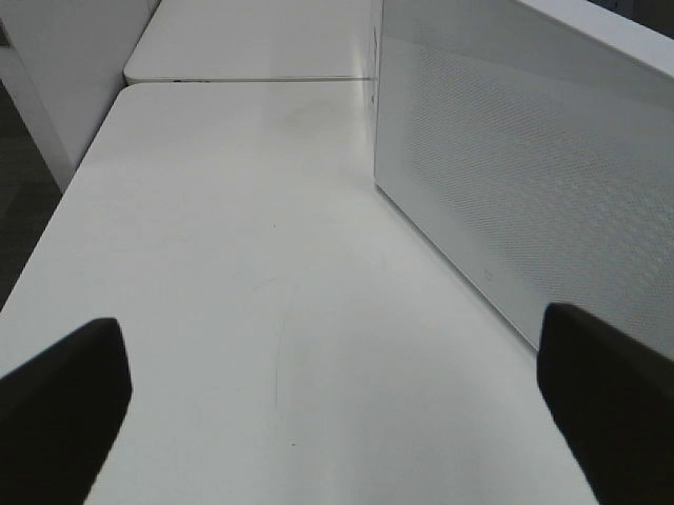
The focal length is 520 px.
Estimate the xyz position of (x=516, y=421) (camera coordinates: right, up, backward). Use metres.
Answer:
(0.133, -0.141, -0.385)

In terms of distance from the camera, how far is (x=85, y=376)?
102 mm

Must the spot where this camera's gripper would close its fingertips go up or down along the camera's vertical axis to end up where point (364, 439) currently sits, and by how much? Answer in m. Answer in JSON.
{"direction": "down", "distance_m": 0.120}

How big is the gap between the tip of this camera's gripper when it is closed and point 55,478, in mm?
58

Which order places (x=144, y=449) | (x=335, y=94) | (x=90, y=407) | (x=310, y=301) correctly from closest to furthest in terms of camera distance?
(x=90, y=407) < (x=144, y=449) < (x=310, y=301) < (x=335, y=94)

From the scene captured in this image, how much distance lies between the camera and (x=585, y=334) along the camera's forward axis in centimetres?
10.3

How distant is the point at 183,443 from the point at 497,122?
323 mm

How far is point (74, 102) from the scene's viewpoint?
62.4cm

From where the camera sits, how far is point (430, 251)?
507mm

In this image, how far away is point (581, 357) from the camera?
0.342 feet

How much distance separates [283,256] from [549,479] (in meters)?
0.286

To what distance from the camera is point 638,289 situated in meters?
0.308

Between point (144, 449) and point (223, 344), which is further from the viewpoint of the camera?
point (223, 344)

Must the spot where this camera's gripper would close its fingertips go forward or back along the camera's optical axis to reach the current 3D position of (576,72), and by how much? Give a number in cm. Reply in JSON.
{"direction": "forward", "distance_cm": 17.7}

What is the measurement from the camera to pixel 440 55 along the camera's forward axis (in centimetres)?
40.0

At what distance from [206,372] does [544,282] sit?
27.0 centimetres

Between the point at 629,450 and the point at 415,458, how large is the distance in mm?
304

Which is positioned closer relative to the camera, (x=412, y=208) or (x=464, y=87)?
(x=464, y=87)

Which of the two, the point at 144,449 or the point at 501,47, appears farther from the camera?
the point at 144,449

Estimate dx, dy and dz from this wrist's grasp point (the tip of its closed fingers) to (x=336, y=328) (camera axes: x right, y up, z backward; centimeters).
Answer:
(0.1, -5.4, -32.5)

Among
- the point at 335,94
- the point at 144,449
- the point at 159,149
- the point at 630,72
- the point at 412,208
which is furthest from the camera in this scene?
the point at 335,94

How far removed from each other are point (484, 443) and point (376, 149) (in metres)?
0.299

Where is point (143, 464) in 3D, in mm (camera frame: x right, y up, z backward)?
(-135, -166, -371)

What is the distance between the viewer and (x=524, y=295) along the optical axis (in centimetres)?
40.9

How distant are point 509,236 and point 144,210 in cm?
37.4

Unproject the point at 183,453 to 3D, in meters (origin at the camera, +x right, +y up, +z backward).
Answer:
(-0.108, -0.161, -0.375)

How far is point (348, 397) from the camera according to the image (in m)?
0.402
